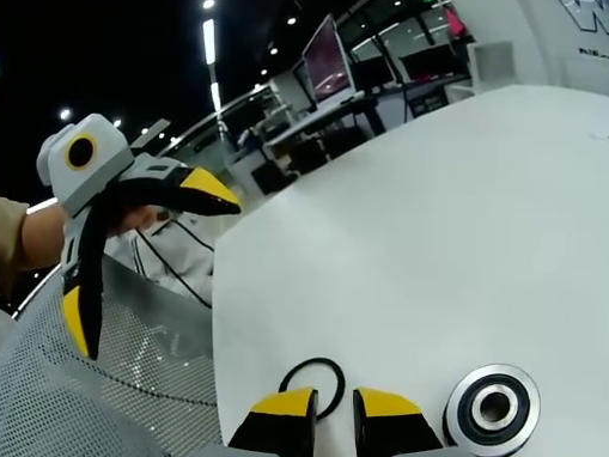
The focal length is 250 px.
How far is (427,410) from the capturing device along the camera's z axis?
0.282 ft

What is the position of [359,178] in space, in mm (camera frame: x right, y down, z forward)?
(83, -78, 379)

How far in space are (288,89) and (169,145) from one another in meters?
2.552

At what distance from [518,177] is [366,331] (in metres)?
0.223

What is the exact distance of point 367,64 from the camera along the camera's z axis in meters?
2.156

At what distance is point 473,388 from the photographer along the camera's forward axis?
0.070 meters

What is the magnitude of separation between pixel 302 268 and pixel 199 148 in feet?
16.182

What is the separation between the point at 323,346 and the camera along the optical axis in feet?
0.512

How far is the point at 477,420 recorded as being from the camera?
5.6 cm

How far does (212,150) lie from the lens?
14.579ft

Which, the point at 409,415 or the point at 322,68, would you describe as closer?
the point at 409,415

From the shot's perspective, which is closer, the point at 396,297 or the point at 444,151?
the point at 396,297

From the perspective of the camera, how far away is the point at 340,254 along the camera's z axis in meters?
0.237

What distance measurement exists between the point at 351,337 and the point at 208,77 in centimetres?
450.1

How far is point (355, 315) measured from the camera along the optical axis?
16.5 centimetres

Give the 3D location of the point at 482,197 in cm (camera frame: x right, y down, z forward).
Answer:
(16.5, -3.5, 19.5)

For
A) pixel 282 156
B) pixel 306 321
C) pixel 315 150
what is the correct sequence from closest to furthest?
pixel 306 321
pixel 315 150
pixel 282 156

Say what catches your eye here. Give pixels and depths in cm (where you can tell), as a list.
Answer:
- ring (315, 363)
- wheel (494, 410): 5.6 cm
